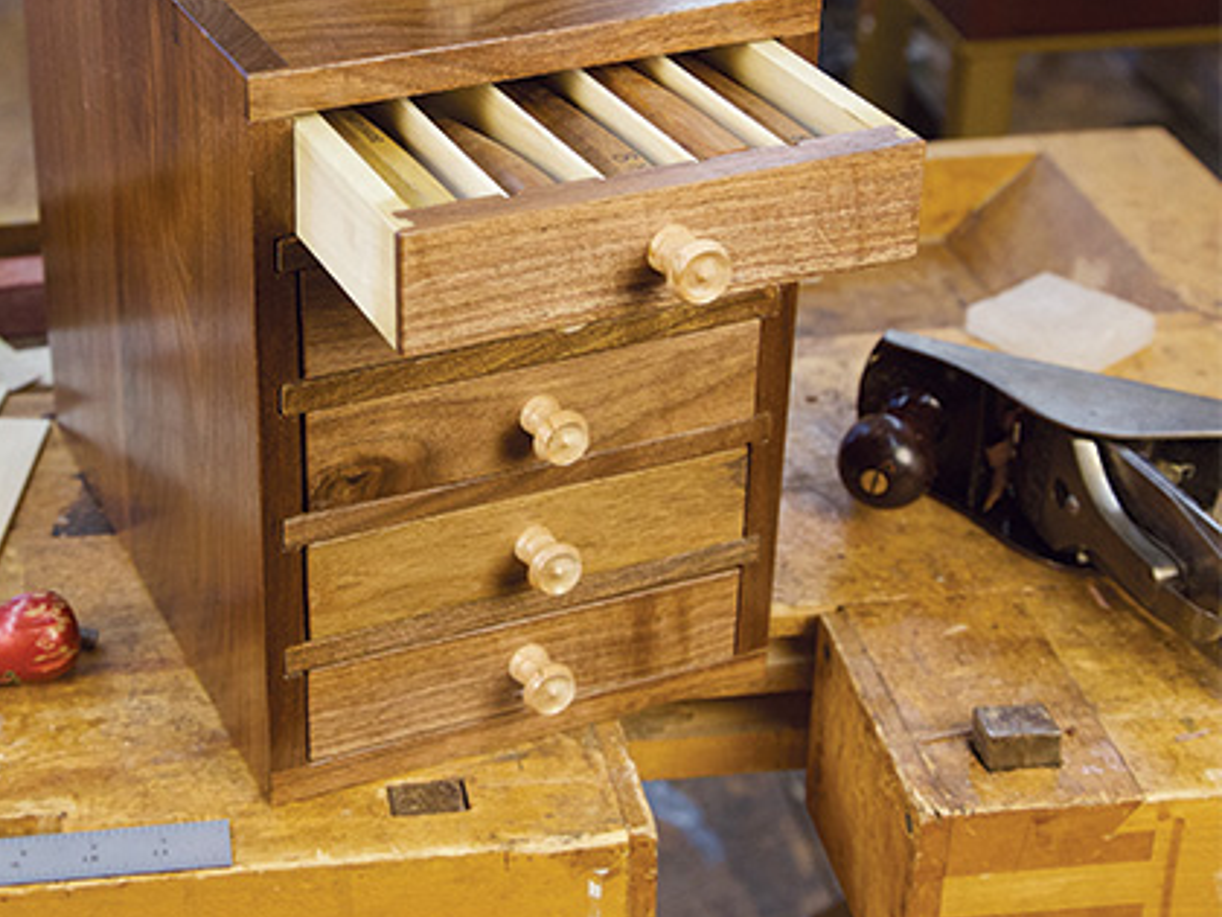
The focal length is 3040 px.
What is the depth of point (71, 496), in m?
1.307
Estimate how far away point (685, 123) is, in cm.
102.5
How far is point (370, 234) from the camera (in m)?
0.954
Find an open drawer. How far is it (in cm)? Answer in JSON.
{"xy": [597, 193], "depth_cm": 96.6}
